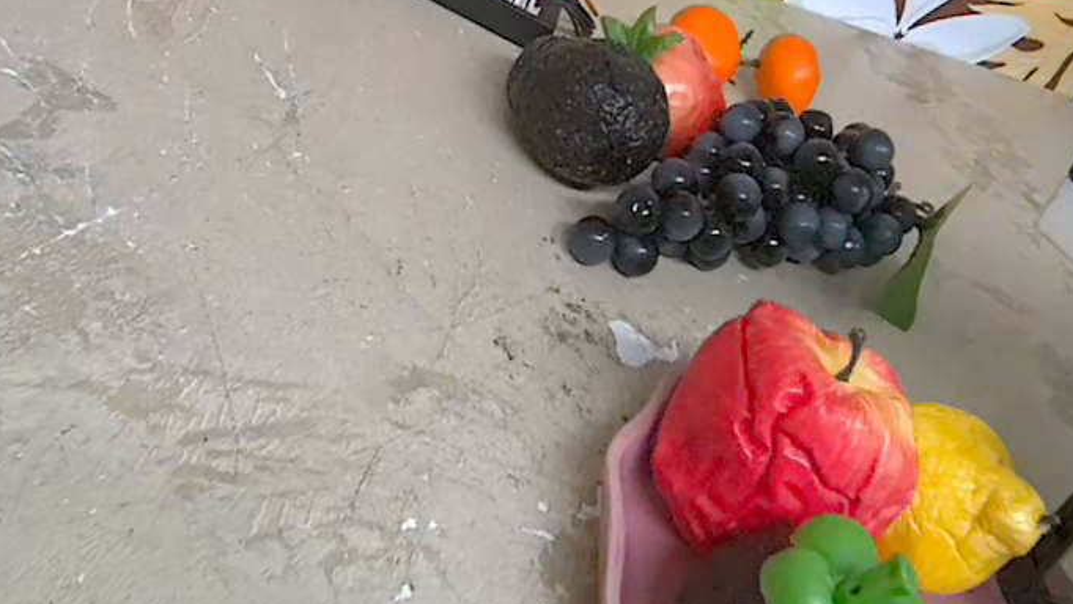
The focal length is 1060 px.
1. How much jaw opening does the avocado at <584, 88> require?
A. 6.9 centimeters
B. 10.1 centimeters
A
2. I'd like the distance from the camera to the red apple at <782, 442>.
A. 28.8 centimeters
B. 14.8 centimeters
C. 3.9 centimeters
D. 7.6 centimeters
A
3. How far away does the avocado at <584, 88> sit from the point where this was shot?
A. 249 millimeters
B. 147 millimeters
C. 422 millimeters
C
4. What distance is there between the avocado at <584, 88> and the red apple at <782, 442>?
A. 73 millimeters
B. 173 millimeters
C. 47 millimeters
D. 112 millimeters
B
